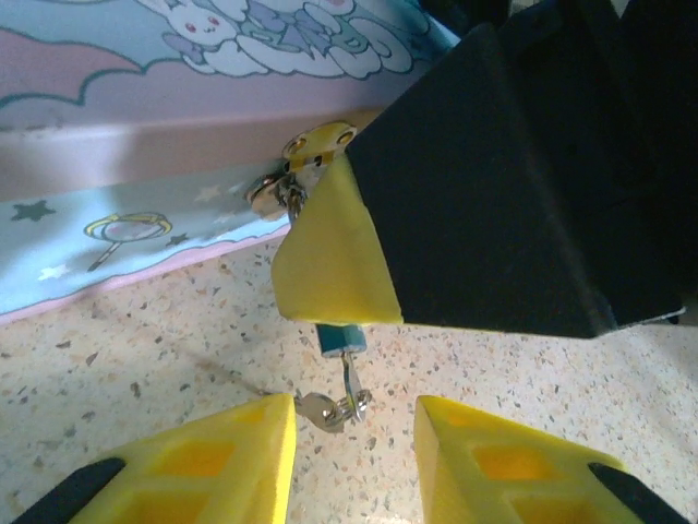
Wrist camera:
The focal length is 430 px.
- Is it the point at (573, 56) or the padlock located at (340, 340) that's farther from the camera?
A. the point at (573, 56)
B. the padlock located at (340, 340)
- B.
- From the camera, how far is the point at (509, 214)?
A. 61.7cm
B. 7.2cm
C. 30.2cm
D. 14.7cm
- B.
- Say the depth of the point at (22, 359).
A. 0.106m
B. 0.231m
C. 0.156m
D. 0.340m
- A.
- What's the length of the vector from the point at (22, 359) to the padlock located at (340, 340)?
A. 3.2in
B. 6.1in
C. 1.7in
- A.
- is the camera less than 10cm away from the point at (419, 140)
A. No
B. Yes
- B.
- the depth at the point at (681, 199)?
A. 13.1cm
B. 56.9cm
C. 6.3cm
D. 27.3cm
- C.
